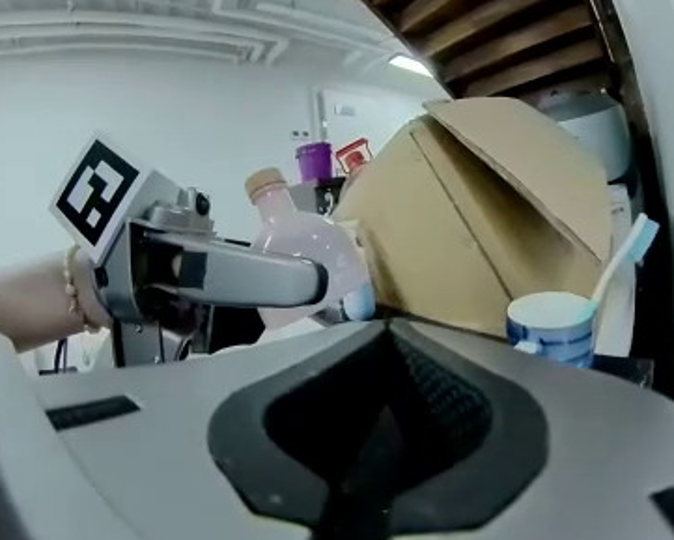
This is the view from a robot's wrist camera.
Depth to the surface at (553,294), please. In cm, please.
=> 22.7
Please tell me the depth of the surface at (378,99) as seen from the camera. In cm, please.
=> 308.8
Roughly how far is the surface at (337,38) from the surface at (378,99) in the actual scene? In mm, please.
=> 1146
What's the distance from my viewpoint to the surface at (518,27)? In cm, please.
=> 114.4
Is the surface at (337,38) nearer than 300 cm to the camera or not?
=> yes
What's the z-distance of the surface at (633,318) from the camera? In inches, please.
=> 18.7
